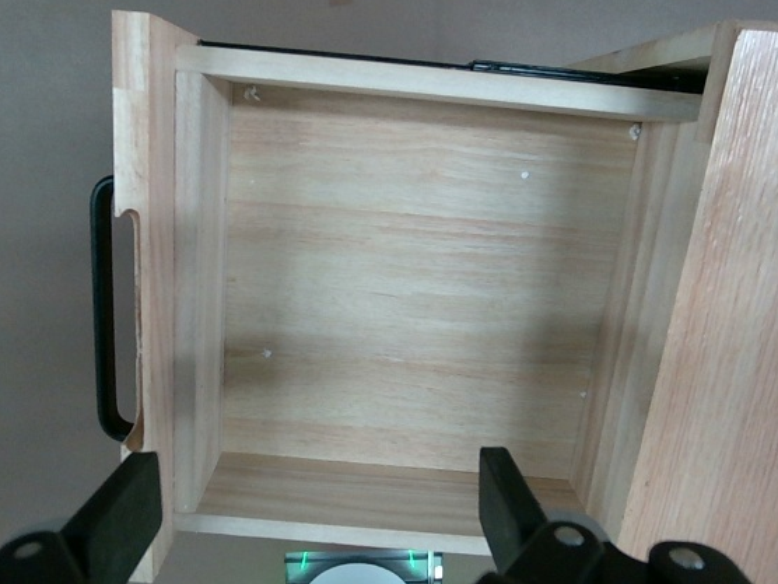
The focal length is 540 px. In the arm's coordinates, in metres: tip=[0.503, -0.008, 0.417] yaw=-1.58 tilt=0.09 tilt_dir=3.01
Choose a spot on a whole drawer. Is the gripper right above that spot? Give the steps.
Whole drawer: pixel (423, 294)
Where the gripper would land: (340, 258)
Offset right in the image ~ 0.056 m
Offset up in the image ~ -0.026 m
Image right, in the arm's axes = (cos(yaw), sin(yaw)) = (cos(-1.58), sin(-1.58)) = (-0.009, -1.000)
Image up, in the arm's axes = (-sin(yaw), cos(yaw)) = (1.000, -0.009)
Move = offset right * image right + offset up * image up = 0.056 * (-0.009, -1.000) + (-0.026) * (1.000, -0.009) = (-0.027, -0.056) m
Goal = tip + move = (0.503, -0.008) + (-0.027, -0.056) = (0.476, -0.064) m
Distance to move = sqrt((-0.027)**2 + (-0.056)**2) = 0.062 m
Lined up (within 0.02 m)? 0.062 >= 0.02, so no
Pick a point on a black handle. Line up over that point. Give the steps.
Black handle: pixel (108, 314)
Where the gripper would land: (340, 258)
Offset right in the image ~ -0.137 m
Offset up in the image ~ -0.020 m
Image right, in the arm's axes = (cos(yaw), sin(yaw)) = (cos(-1.58), sin(-1.58)) = (-0.009, -1.000)
Image up, in the arm's axes = (-sin(yaw), cos(yaw)) = (1.000, -0.009)
Move = offset right * image right + offset up * image up = -0.137 * (-0.009, -1.000) + (-0.020) * (1.000, -0.009) = (-0.019, 0.137) m
Goal = tip + move = (0.503, -0.008) + (-0.019, 0.137) = (0.484, 0.129) m
Distance to move = sqrt((-0.019)**2 + 0.137**2) = 0.138 m
Already lined up (within 0.02 m)? 0.138 >= 0.02, so no
